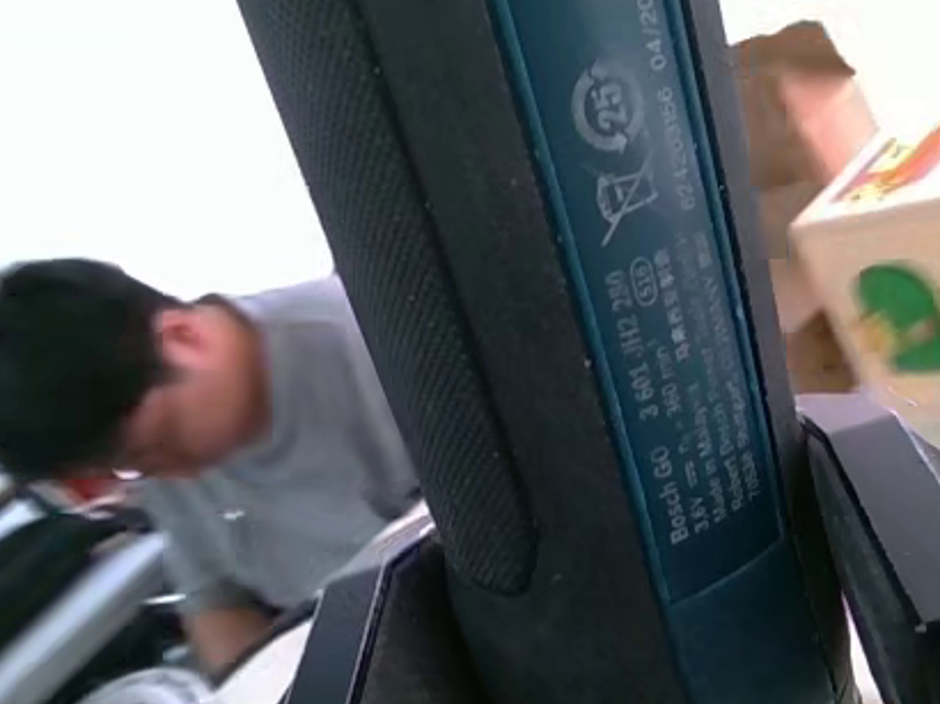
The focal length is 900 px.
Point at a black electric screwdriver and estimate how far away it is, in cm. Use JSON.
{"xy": [498, 65], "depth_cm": 5.6}
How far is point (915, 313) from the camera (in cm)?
47.0
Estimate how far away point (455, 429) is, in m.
0.068
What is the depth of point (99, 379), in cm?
81.0
